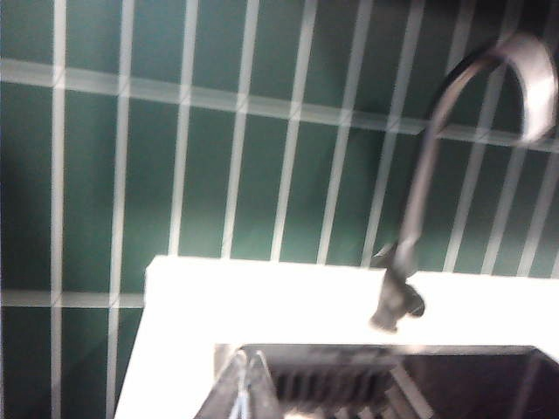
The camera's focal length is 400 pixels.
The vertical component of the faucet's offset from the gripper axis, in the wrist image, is 25 mm up.
